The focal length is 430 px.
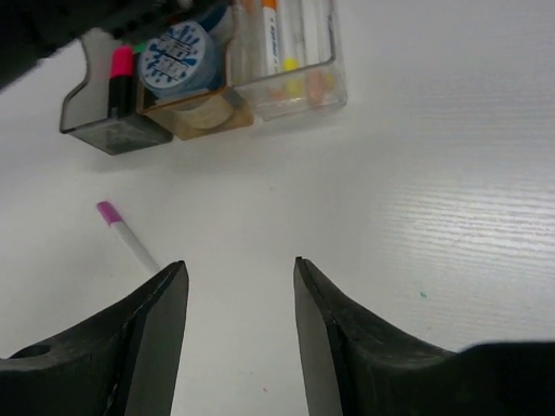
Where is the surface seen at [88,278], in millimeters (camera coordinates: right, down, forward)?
(-176, 65, 387)

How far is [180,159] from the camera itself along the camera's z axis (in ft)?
1.284

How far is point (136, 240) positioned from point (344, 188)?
18.9 centimetres

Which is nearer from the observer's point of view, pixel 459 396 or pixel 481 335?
pixel 459 396

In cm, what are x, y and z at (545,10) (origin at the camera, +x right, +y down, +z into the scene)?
(19.6, -14.4, 32.2)

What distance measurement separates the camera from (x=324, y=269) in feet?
1.046

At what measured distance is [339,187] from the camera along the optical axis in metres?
0.334

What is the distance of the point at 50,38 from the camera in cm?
19.9

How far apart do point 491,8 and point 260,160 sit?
0.213m

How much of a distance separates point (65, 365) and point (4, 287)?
1.444 feet

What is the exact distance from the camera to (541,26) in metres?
0.319

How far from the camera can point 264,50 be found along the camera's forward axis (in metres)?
0.384

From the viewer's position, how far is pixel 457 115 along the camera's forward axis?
320 mm

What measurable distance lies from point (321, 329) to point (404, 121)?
273 millimetres

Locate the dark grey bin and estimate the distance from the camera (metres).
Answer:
(107, 125), 0.355 metres

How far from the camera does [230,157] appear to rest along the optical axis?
37.4cm

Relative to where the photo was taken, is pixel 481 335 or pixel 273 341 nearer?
pixel 481 335

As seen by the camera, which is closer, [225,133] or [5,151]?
[225,133]
